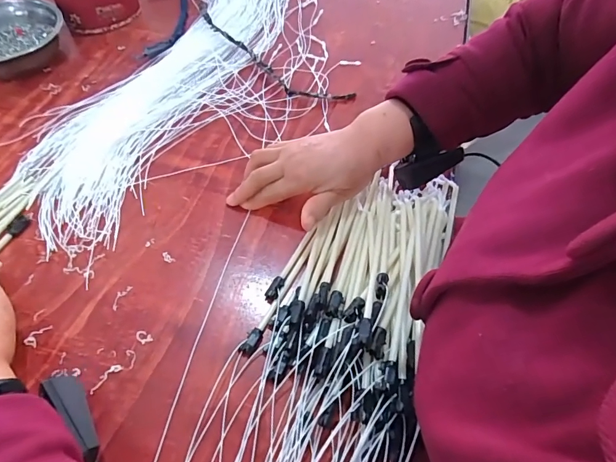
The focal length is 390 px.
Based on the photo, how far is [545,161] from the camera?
24.4cm

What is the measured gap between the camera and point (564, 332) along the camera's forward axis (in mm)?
174

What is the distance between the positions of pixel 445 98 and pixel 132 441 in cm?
40.4

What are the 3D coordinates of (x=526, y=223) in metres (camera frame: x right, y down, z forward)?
(0.114, -0.004, 0.215)

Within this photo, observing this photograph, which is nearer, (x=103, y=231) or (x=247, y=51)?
(x=103, y=231)

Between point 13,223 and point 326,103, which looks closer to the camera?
point 13,223

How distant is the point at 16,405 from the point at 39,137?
0.369m

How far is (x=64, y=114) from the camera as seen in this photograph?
1.598ft

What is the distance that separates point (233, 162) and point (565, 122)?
331 mm

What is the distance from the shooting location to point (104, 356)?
13.22 inches

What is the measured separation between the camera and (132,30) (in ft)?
1.987

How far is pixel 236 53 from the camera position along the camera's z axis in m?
0.572

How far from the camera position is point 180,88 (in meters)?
0.513

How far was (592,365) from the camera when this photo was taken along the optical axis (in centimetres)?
15.8

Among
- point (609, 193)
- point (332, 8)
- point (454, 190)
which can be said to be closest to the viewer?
point (609, 193)

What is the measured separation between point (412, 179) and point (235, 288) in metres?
0.218

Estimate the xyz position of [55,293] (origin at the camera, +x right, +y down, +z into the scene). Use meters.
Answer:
(-0.246, 0.061, 0.362)

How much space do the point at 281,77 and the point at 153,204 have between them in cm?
26.4

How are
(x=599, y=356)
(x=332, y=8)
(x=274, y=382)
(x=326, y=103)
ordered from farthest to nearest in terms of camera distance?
(x=332, y=8) → (x=326, y=103) → (x=274, y=382) → (x=599, y=356)

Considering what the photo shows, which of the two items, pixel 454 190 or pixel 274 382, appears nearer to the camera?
pixel 274 382

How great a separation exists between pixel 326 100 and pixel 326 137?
148 millimetres

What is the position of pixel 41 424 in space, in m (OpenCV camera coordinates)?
(-0.156, 0.114, 0.218)

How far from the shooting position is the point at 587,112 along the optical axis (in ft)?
0.778
